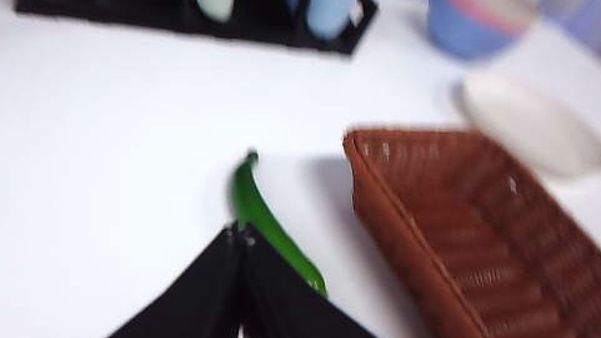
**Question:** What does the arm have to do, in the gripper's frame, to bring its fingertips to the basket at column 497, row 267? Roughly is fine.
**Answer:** right: 21 centimeters / down: 20 centimeters / forward: 28 centimeters

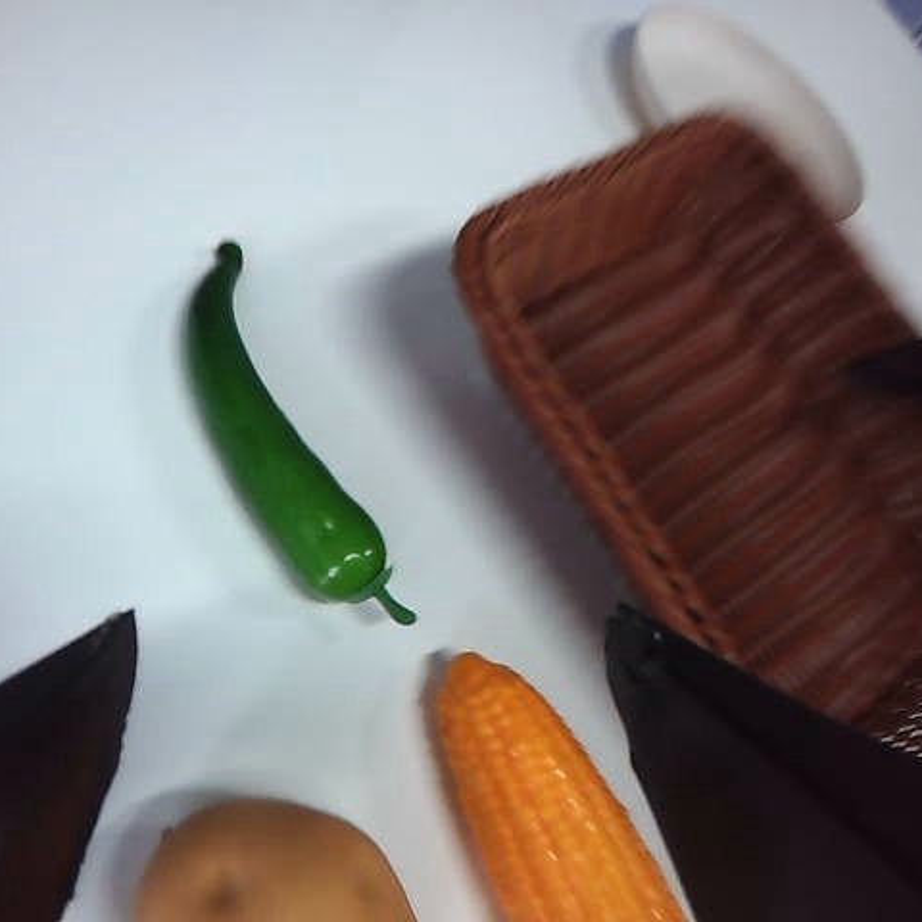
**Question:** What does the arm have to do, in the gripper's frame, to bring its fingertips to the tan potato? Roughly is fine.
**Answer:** left: 3 centimeters / down: 9 centimeters / forward: 5 centimeters

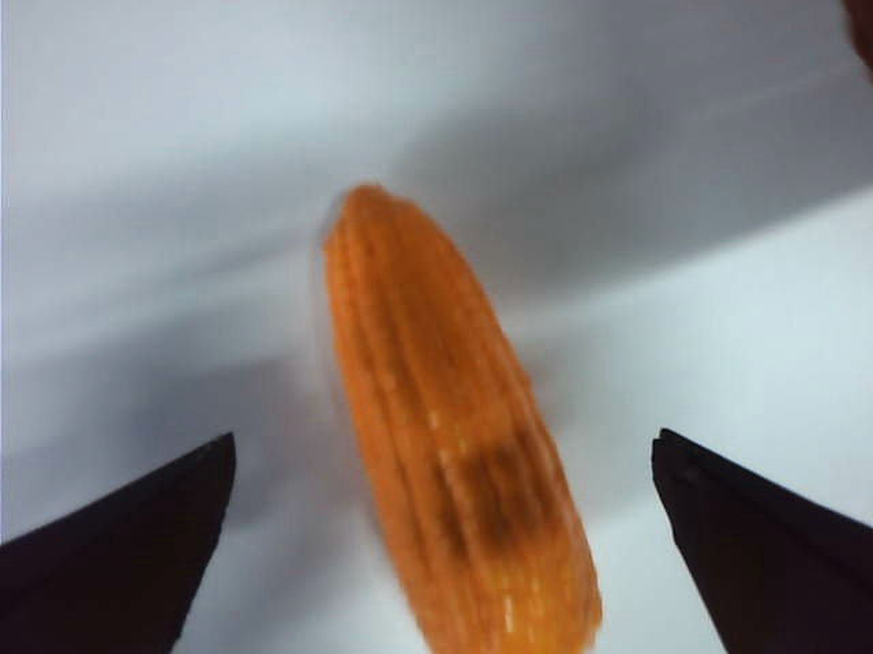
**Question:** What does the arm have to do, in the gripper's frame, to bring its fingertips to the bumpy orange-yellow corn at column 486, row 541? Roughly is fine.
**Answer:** right: 1 centimeter / down: 2 centimeters / back: 0 centimeters

